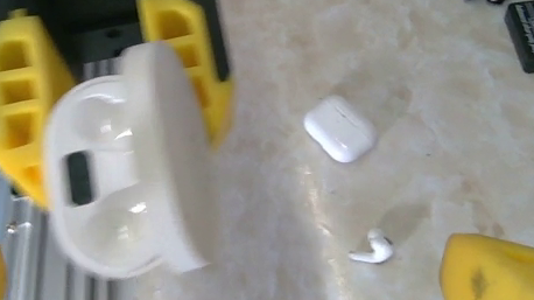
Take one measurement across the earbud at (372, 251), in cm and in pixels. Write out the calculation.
Physical span ~ 2.4 cm
Edge pixels: (363, 262), (385, 237)
Span in the image = sqrt((385 - 363)**2 + (262 - 237)**2) = 33 px
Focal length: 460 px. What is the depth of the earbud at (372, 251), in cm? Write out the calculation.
Distance = focal length * physical span / span in the image = 460 * 2.4 / 33 = 33.5 cm
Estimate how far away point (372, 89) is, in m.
0.42
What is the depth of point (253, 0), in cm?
53.0
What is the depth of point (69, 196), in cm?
13.1
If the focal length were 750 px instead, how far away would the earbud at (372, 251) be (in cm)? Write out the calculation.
Distance = focal length * physical span / span in the image = 750 * 2.4 / 33 = 54.5 cm
